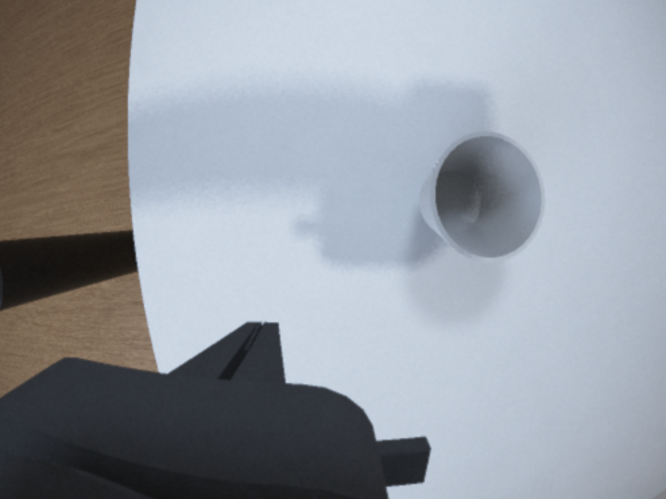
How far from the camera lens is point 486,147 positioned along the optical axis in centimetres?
20.2

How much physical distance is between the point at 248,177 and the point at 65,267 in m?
0.348

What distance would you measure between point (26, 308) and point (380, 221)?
142.8 cm

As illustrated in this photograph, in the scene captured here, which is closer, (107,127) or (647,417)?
(647,417)

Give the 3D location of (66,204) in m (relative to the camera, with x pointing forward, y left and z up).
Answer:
(0.899, 0.894, 0.140)

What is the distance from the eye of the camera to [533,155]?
0.853 feet

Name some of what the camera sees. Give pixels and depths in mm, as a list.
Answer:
- cup (484, 197): 255 mm

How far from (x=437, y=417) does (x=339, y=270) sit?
16.9 centimetres

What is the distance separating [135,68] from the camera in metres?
0.258

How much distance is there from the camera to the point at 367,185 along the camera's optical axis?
0.266m

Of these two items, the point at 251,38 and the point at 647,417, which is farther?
the point at 647,417

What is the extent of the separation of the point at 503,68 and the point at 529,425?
35.2 centimetres

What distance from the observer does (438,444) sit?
0.944 ft

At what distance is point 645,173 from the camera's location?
257 millimetres

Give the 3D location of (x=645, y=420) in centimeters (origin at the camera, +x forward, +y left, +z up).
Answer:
(28.6, -42.4, -23.8)

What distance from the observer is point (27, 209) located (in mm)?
905

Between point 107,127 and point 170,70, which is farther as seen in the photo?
point 107,127

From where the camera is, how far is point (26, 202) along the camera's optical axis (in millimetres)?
902
